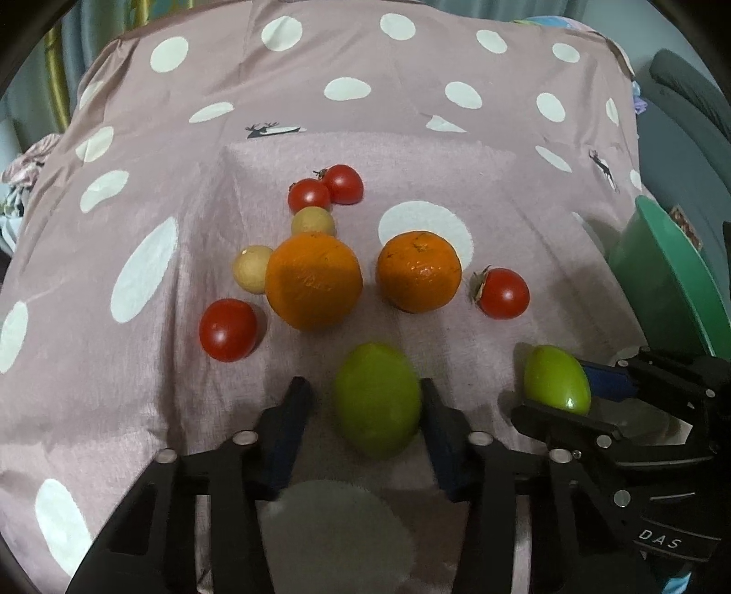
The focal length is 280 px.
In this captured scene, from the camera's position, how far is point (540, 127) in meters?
0.35

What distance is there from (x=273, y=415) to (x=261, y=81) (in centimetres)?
46.3

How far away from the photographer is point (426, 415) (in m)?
0.10

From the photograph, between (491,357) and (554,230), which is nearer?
(491,357)

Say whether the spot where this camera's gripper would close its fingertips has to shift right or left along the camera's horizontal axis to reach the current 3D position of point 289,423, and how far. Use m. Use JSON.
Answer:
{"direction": "left", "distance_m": 0.024}

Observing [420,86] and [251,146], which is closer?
[251,146]

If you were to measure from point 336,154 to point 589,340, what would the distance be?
0.738ft

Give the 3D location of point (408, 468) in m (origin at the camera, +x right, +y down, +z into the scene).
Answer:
(0.020, 0.069, 0.109)

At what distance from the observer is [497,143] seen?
28.8cm

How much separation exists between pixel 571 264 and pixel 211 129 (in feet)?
1.28

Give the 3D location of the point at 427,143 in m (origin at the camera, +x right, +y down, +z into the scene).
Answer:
(0.056, -0.145, 0.206)

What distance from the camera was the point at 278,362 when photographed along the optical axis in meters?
0.13

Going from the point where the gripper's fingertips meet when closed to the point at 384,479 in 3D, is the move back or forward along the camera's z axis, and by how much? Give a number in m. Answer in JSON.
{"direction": "back", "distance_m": 0.025}

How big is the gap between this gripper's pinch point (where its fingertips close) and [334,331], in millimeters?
30

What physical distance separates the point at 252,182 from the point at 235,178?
0.043 feet

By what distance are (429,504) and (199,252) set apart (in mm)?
166

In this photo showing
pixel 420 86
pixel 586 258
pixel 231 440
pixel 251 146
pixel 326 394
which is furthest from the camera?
pixel 420 86

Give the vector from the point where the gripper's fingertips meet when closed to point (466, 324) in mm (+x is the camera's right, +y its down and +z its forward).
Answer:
(58, -28, 19)

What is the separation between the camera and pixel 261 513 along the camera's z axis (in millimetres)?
89

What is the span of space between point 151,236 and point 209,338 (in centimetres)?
9.6

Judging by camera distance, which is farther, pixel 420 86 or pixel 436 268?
pixel 420 86

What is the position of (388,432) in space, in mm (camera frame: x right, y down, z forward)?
(9, 43, 93)

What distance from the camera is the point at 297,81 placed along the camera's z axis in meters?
0.31

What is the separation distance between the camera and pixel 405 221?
189 millimetres

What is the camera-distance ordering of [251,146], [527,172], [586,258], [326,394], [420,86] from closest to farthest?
1. [326,394]
2. [586,258]
3. [251,146]
4. [527,172]
5. [420,86]

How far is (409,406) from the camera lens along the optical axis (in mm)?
98

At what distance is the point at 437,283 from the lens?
0.13 meters
